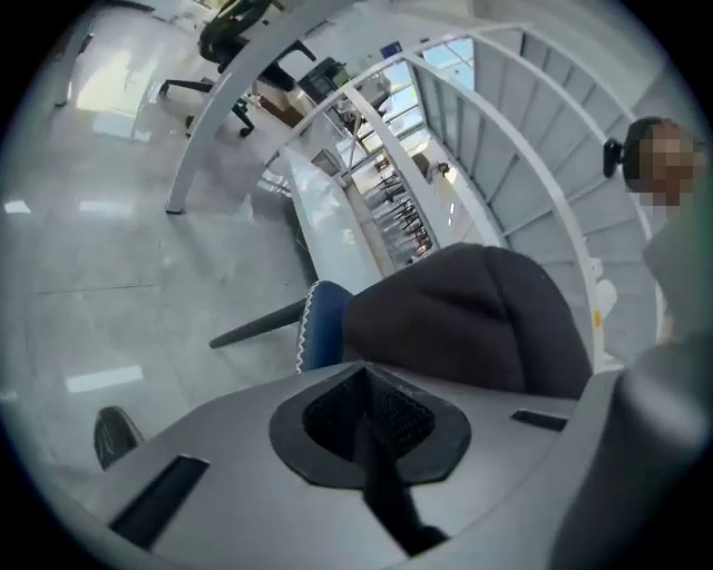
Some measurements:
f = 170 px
Seen from the camera, of the surface at column 215, row 219 and the surface at column 378, row 244 the further one is the surface at column 378, row 244.
As for the surface at column 323, row 183 and the surface at column 228, row 387, the farther away is the surface at column 323, row 183.
Measured from the camera, the surface at column 313, row 255 is 0.684 m away.
Comparing the surface at column 208, row 282 with the surface at column 369, row 246, the object at greater depth is the surface at column 369, row 246.
The distance of the surface at column 323, row 183 from the surface at column 313, row 255 is about 0.634 m.
